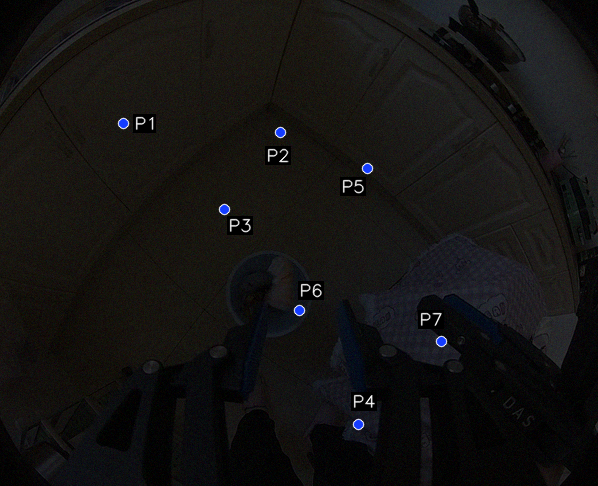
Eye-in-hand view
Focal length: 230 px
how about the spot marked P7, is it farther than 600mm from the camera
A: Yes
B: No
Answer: B
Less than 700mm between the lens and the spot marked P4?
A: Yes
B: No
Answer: A
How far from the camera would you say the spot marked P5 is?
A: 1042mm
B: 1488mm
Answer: A
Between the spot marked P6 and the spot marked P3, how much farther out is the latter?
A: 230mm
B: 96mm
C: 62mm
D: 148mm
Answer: A
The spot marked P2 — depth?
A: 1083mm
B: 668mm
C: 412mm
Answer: A
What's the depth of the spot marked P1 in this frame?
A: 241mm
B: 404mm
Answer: B
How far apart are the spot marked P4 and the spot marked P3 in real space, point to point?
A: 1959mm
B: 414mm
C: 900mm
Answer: C
